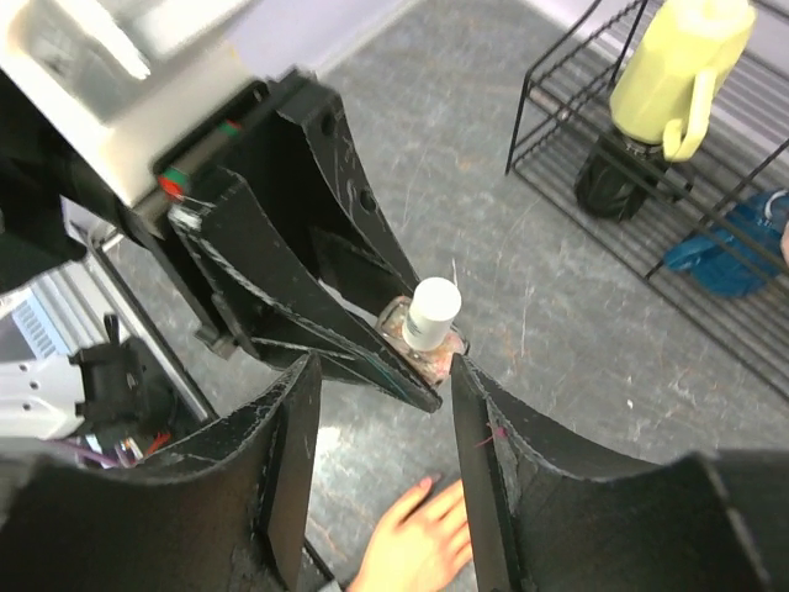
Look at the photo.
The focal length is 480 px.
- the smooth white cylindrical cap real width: 15 mm
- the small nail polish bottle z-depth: 167 mm
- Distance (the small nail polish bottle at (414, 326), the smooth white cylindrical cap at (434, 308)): 15 mm
